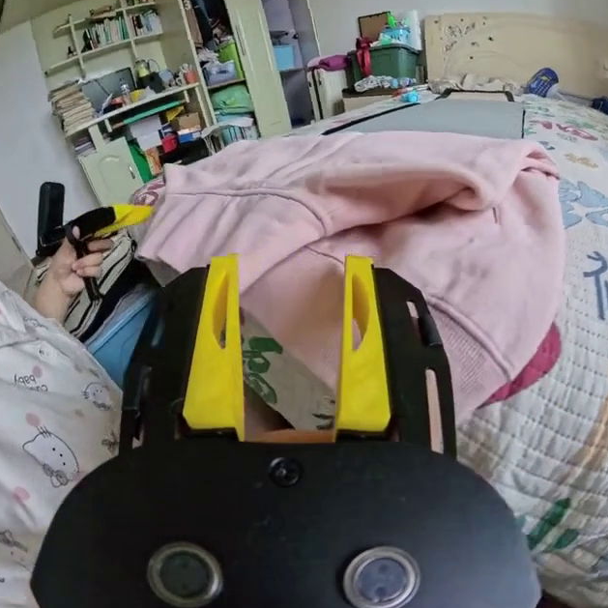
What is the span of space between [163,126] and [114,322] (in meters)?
2.857

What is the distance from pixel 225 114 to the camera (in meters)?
2.477

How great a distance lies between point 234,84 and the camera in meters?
2.340

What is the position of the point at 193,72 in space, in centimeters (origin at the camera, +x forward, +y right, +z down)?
(195.6, -110.6, -231.2)

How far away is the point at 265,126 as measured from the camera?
2758 mm

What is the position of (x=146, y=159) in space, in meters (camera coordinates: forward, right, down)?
(2.286, -1.660, -1.479)

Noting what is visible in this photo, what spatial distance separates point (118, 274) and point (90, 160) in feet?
7.177

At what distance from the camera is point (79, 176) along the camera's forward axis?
6.998ft

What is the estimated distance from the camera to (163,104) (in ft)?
6.673

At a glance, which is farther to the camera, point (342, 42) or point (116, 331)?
point (342, 42)

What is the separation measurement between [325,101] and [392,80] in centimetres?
85.4

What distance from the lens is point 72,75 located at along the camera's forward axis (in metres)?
1.488

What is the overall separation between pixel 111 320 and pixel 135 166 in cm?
228.2

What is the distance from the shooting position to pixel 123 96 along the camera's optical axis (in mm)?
1712

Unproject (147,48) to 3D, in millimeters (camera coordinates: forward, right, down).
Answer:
(1850, -1764, -2817)

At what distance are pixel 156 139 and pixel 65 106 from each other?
1.089m

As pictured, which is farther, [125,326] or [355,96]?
[355,96]

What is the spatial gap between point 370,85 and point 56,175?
11.047 feet

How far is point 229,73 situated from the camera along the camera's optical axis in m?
2.201

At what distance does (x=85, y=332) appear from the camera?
59.9cm
